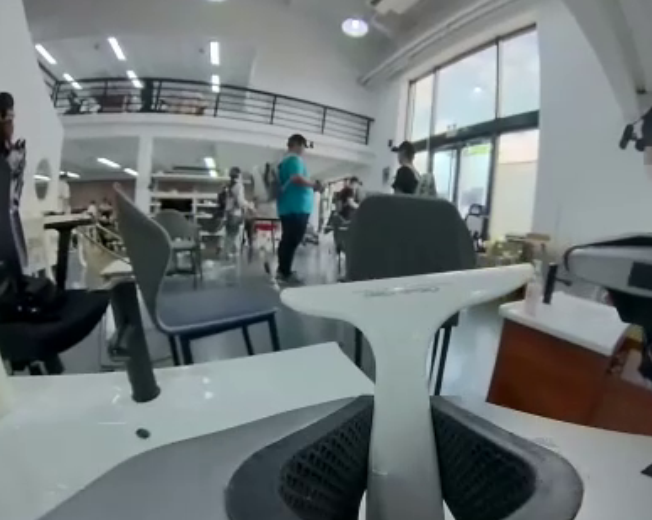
> Point to the T-shaped squeegee.
column 405, row 347
> Going by depth from the camera, is the spot at column 246, row 81 the nearer one relative to the spot at column 169, row 281? (yes/no)
no
